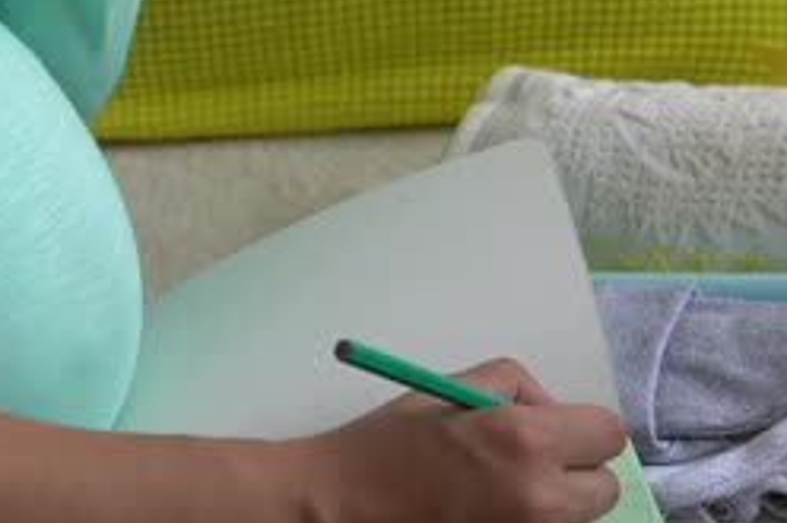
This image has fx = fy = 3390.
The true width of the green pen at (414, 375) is 0.8 centimetres.
